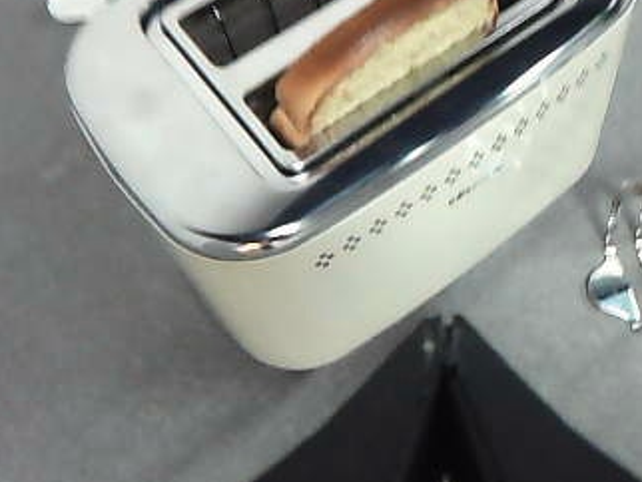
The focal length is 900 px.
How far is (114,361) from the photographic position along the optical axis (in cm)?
53.7

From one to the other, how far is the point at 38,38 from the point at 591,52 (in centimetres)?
40.3

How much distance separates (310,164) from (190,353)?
0.206 m

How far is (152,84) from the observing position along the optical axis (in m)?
0.387

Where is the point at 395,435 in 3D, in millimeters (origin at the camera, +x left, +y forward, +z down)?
(-8, 95, 20)

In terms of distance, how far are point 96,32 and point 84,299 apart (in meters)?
0.201

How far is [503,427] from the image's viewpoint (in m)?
0.095

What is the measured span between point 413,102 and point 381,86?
0.015 m

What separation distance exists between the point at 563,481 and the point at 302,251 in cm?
28.2

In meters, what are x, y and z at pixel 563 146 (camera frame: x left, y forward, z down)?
(-0.125, 0.457, -0.049)

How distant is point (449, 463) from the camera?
0.382 feet

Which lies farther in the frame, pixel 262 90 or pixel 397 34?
pixel 262 90

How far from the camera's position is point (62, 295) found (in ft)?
1.832

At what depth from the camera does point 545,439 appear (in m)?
0.092

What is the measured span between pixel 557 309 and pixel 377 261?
0.149 m

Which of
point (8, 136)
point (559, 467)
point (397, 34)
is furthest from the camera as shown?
point (8, 136)

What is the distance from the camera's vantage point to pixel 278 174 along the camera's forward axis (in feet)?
1.186

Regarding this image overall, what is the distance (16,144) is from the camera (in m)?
0.607

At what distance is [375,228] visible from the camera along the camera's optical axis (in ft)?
1.263

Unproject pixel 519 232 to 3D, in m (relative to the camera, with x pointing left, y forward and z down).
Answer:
(-0.118, 0.533, -0.005)

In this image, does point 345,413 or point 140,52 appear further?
point 140,52

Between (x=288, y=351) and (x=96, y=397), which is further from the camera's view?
(x=96, y=397)

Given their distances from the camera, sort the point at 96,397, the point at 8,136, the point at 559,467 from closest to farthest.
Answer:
the point at 559,467 → the point at 96,397 → the point at 8,136
